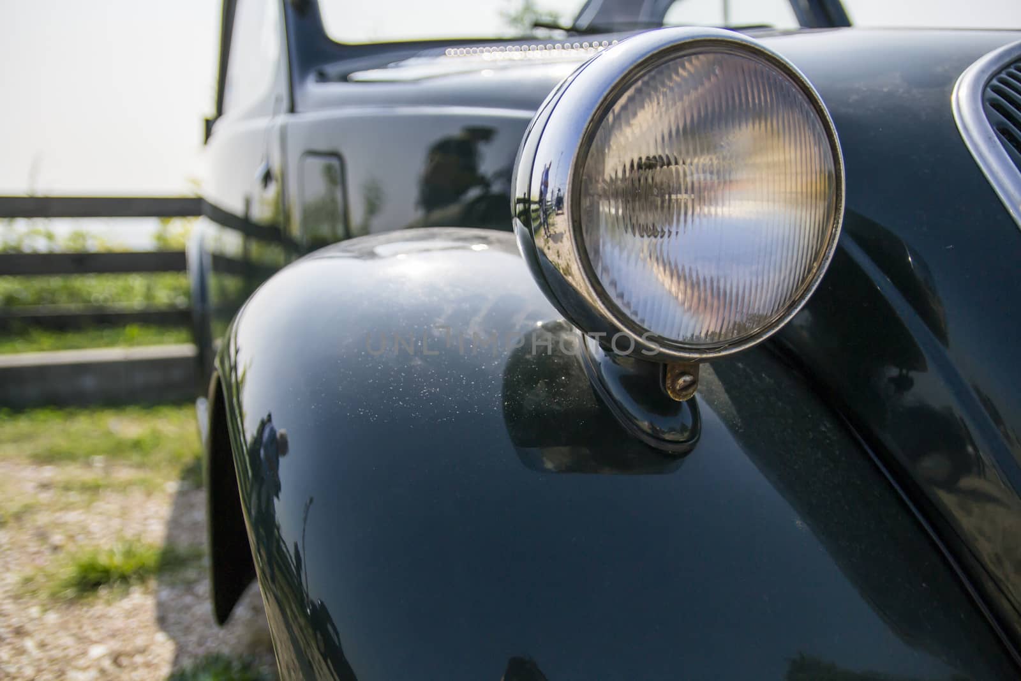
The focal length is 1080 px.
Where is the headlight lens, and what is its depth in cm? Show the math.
Position in the image: (682, 194)
Edges: (563, 311), (799, 74)
Span in the image = √((799 - 563)² + (311 - 74)²) = 334 px
True span ≈ 18.0 cm
Distance = focal length · true span / span in the image = 1080 · 18.0 / 334 = 58.2 cm
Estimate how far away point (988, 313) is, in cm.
66.3
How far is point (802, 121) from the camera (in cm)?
59.1
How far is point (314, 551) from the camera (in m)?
0.582
